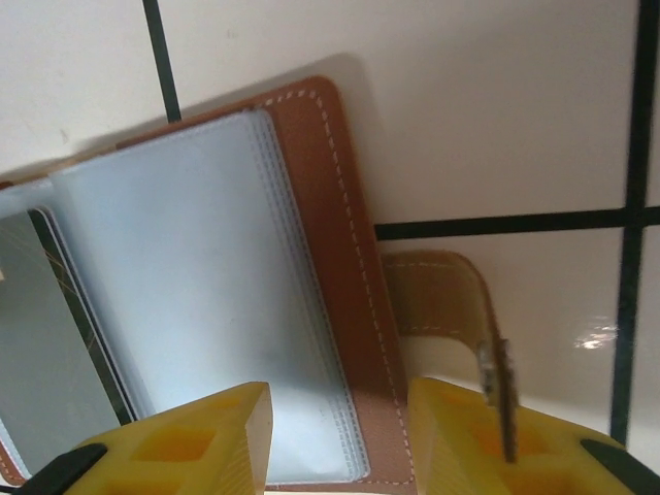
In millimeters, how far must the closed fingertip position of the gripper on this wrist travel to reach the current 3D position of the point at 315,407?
15

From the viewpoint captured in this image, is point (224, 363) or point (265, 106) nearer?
point (265, 106)

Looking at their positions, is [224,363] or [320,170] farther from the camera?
[224,363]

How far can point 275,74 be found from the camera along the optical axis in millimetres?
91

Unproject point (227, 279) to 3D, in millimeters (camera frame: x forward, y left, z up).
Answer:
(101, 25, -7)

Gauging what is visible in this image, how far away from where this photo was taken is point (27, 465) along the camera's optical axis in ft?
0.46

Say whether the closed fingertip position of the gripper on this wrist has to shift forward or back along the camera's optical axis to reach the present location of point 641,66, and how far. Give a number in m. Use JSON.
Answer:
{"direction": "back", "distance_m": 0.020}

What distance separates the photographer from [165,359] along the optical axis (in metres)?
0.11

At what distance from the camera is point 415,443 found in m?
0.09

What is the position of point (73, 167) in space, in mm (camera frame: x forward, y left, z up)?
(102, 65, 21)

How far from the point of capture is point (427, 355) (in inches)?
3.81

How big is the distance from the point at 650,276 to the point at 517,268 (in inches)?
1.01

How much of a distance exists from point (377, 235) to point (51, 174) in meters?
0.09

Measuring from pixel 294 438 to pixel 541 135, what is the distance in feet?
0.31

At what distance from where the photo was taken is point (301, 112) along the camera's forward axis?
0.275 feet

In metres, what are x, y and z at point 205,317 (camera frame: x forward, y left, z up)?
(0.106, 0.032, -0.017)

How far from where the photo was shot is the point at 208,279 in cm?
10.2

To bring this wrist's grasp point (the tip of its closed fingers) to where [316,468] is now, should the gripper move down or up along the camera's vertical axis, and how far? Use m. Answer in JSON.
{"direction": "down", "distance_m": 0.026}

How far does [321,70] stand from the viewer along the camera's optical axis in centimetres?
8.8

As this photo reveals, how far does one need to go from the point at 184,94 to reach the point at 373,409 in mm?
90

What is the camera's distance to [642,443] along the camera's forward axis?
9.3cm

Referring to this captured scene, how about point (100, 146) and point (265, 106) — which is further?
point (100, 146)

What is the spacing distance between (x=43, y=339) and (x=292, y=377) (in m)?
0.08

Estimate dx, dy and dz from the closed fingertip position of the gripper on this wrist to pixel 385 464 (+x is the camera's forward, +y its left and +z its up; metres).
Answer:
(0.014, -0.013, -0.022)

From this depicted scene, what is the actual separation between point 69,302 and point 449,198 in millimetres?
107
